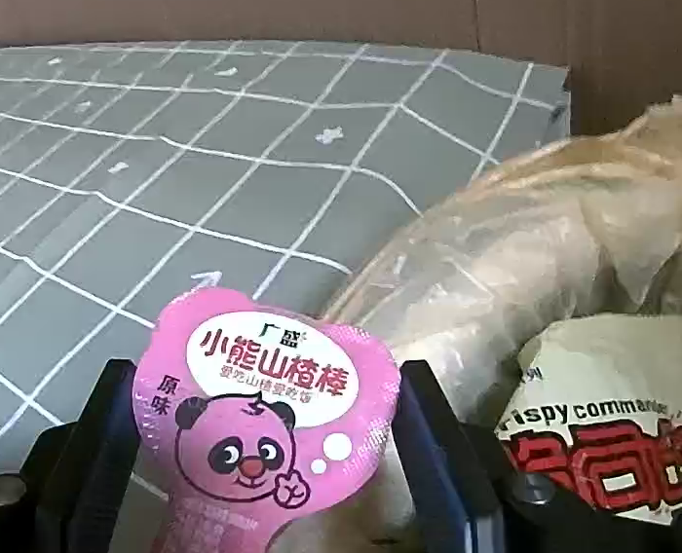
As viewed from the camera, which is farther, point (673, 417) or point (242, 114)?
point (242, 114)

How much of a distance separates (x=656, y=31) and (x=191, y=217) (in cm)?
24.2

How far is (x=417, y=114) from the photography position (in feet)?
0.888

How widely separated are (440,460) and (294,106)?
0.239 metres

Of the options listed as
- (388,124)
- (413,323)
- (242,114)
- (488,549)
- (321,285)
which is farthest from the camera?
(242,114)

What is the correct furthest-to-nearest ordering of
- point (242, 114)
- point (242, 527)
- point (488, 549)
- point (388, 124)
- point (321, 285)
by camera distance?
1. point (242, 114)
2. point (388, 124)
3. point (321, 285)
4. point (242, 527)
5. point (488, 549)

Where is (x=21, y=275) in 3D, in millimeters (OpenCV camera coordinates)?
(-141, 2, 240)

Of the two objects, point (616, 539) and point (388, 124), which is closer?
point (616, 539)

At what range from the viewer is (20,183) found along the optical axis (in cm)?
29.9

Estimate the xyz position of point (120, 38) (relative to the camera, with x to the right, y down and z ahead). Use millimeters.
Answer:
(-177, -193, 436)

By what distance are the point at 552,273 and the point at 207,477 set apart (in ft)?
0.383

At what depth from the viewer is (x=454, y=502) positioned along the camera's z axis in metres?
0.080

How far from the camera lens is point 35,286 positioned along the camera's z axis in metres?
0.233

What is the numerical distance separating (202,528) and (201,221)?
0.167 m

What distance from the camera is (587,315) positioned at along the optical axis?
0.180 m

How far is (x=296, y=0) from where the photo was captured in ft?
1.118

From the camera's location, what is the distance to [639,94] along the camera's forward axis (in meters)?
0.280

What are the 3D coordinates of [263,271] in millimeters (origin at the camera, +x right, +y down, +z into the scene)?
(-28, -2, 218)

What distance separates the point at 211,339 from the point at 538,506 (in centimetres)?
6.6

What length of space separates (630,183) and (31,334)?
0.222m

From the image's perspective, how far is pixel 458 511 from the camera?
0.079m

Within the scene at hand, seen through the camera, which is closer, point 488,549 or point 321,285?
point 488,549

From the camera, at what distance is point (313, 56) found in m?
0.334
